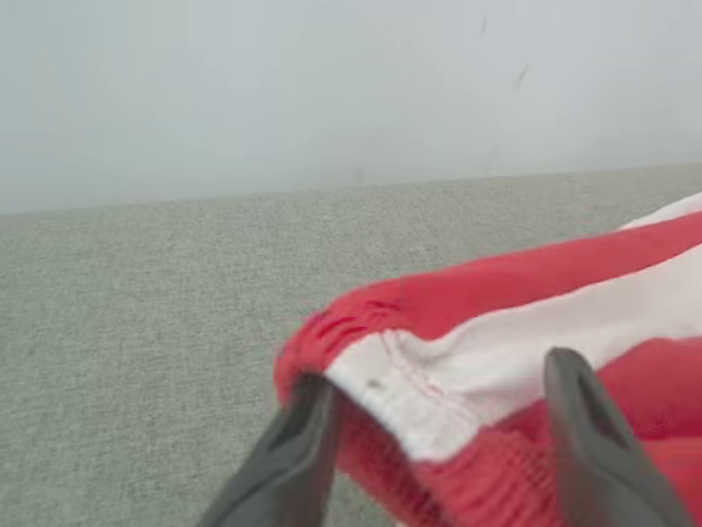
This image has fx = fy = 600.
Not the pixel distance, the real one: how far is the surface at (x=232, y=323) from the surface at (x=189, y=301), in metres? roughly 0.021 metres
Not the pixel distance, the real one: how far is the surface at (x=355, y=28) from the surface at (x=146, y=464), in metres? roughly 0.328 metres
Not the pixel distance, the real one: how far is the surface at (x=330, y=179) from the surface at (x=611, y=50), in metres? roughly 0.231 metres
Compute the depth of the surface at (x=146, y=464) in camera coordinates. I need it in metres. roughly 0.156 metres
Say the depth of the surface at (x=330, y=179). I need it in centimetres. roughly 46.1 centimetres
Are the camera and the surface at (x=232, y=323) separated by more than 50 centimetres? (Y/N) N
